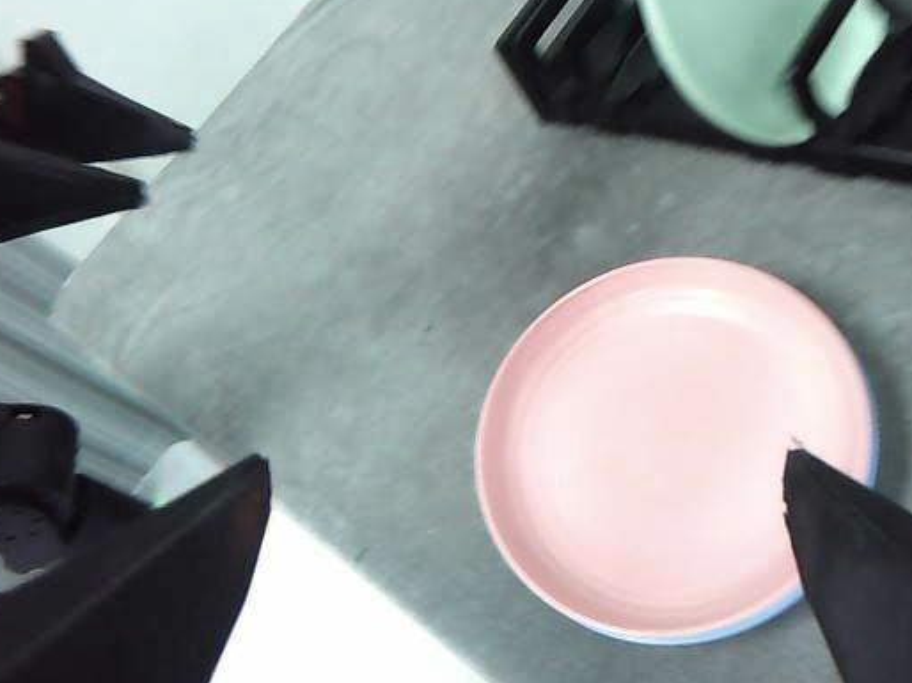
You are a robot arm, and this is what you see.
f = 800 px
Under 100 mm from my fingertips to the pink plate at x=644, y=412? no
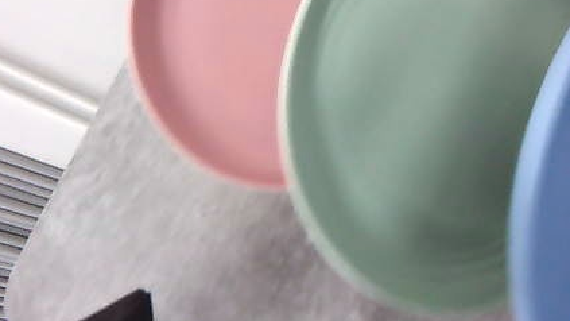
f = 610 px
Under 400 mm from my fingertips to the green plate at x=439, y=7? yes
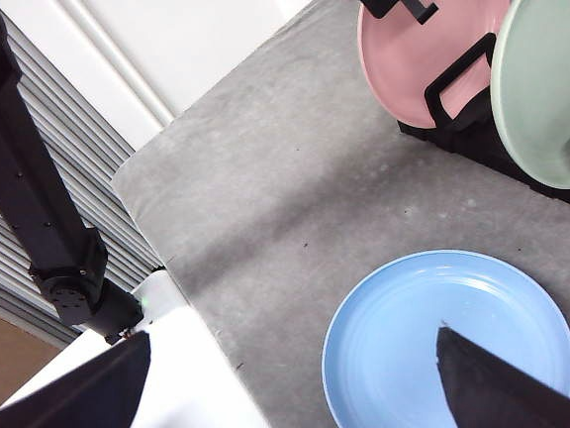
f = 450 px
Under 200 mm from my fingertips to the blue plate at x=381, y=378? no
